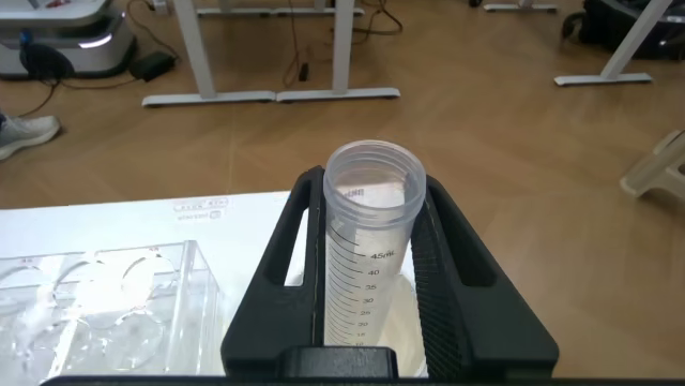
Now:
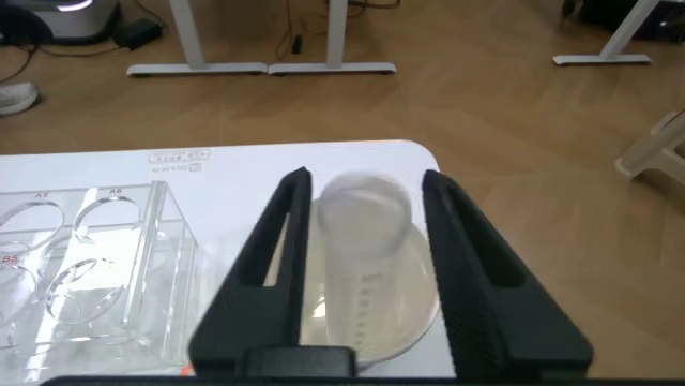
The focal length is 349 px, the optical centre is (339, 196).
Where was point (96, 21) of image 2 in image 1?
[114, 56]
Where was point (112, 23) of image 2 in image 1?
[129, 56]
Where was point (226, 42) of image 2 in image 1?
[236, 71]
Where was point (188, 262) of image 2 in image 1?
[213, 304]
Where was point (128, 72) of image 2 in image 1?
[144, 103]
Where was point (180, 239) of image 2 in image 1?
[206, 286]
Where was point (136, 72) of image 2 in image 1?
[151, 103]
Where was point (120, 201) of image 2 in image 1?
[157, 258]
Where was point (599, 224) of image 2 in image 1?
[606, 244]
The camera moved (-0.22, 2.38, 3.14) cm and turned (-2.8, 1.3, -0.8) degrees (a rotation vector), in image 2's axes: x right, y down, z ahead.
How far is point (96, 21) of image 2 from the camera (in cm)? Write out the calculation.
Same point in image 1: (114, 56)
Lens distortion: small
Corrected for the turn = (114, 56) rotated by (2.8, -1.3, 0.8) degrees = (100, 30)
Disparity in y = 30 - 21 = 9 px, too small to triangulate
Depth: about 158.4 cm
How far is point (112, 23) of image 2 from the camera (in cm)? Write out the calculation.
Same point in image 1: (129, 56)
Lens distortion: small
Corrected for the turn = (129, 56) rotated by (2.8, -1.3, 0.8) degrees = (116, 31)
Disparity in y = 31 - 23 = 8 px, too small to triangulate
Depth: about 169.8 cm
